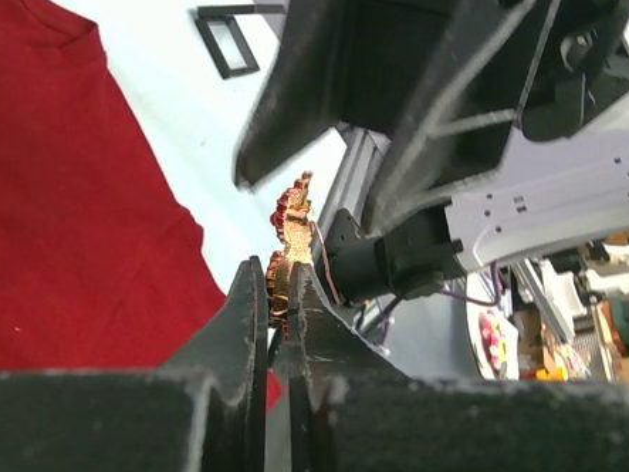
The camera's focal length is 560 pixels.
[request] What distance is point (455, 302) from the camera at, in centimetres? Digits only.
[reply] 94.5
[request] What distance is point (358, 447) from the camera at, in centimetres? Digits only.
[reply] 3.3
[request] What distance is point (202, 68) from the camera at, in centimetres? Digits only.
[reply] 55.3
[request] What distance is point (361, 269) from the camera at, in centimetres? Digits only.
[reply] 59.3
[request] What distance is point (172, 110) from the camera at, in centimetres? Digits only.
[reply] 49.1
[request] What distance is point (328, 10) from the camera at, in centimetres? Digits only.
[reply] 17.5
